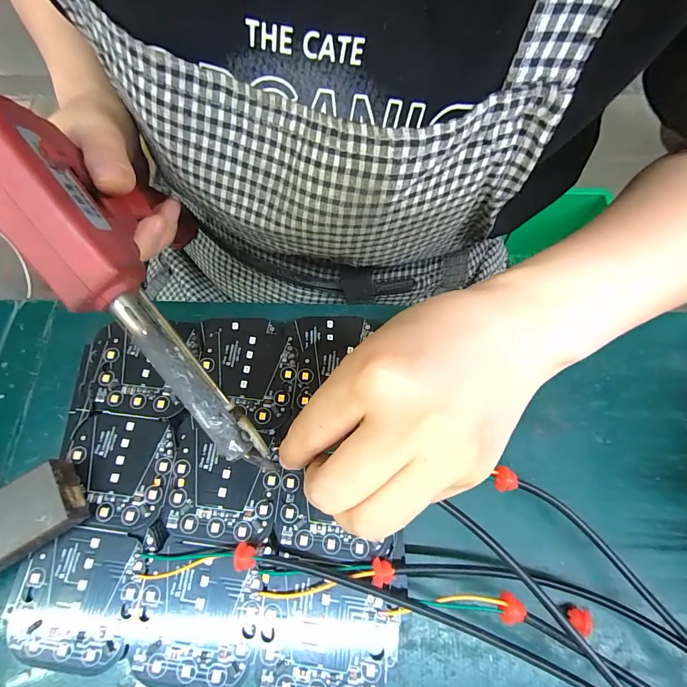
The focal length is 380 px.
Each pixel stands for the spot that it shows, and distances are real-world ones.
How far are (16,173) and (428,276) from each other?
0.871ft

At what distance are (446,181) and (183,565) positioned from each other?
0.208m

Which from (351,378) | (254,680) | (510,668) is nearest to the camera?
(351,378)

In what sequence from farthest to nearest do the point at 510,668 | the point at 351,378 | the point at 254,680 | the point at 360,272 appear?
the point at 360,272 > the point at 510,668 > the point at 254,680 > the point at 351,378

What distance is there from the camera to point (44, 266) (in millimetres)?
132

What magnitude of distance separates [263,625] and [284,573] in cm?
2.1

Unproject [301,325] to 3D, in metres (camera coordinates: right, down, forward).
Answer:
(-0.025, -0.010, 0.213)

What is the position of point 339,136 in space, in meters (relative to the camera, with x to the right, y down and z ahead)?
(-0.003, -0.085, 0.159)

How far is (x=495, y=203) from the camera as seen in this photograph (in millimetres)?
199

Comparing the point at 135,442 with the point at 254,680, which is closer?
the point at 254,680

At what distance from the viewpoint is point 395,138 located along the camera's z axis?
0.150 m

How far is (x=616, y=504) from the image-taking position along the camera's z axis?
19.9 centimetres

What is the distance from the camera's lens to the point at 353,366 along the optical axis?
0.125 m

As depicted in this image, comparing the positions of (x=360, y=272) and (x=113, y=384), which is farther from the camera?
(x=360, y=272)

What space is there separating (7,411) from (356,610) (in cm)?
21.3

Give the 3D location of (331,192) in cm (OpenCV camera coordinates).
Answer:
(-0.6, -6.8, 17.3)

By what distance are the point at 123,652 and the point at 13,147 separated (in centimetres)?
20.1

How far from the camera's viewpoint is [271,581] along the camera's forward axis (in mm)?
160

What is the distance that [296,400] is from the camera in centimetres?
19.3

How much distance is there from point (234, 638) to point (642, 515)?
0.204 m

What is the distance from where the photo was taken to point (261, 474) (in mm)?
177

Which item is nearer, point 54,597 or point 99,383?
point 54,597

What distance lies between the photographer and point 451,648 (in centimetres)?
16.8
